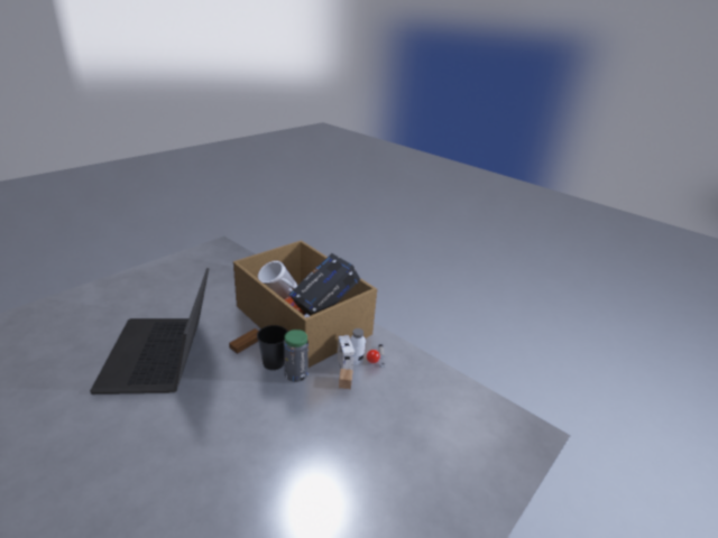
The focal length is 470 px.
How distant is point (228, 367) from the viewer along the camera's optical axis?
129.5cm

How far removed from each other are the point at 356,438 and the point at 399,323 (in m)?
1.851

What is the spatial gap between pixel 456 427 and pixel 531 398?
1.479 meters

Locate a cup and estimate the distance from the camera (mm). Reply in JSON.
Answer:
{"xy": [272, 352], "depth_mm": 1251}

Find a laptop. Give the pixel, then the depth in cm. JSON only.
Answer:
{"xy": [150, 353], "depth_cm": 130.1}

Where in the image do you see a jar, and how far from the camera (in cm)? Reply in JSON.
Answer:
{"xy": [296, 355], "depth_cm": 120.9}

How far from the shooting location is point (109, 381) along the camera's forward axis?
1.202 metres

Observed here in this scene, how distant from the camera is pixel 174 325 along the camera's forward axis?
141.5 centimetres

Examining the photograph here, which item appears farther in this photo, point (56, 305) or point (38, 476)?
point (56, 305)

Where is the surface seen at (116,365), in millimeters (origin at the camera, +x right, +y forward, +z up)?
(-648, 1252, -259)

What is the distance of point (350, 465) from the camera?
3.447 ft

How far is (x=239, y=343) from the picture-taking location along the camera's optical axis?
1.352 meters

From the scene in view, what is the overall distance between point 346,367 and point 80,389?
67.9 cm

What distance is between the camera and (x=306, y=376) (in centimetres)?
127.2

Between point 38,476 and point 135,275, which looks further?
point 135,275

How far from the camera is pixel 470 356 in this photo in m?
2.713

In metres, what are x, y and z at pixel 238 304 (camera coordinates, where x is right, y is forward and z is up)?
(-0.392, 1.523, -0.115)

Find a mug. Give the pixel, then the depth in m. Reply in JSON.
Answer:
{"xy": [281, 283], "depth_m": 1.374}

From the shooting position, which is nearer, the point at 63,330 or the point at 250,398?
the point at 250,398

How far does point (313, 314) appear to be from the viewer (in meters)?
1.277

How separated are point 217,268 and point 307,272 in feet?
1.205
